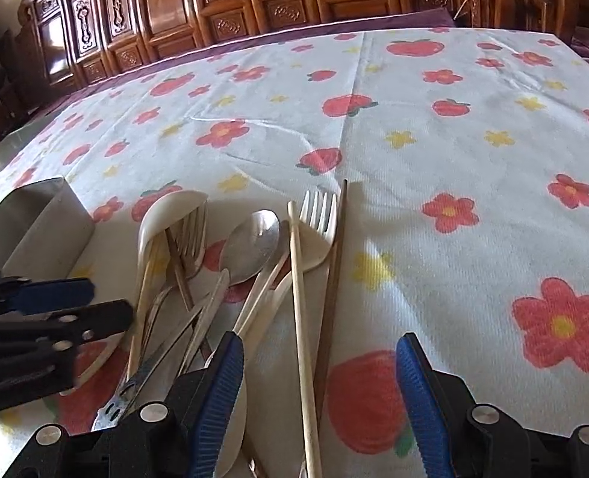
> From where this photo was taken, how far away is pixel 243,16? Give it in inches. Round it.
~44 inches
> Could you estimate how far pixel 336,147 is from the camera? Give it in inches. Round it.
~11 inches
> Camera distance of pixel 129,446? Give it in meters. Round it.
~0.06 meters
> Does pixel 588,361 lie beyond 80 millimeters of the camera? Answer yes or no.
Yes
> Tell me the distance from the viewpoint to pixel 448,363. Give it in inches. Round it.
~6 inches
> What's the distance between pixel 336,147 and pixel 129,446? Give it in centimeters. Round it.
~26 centimeters
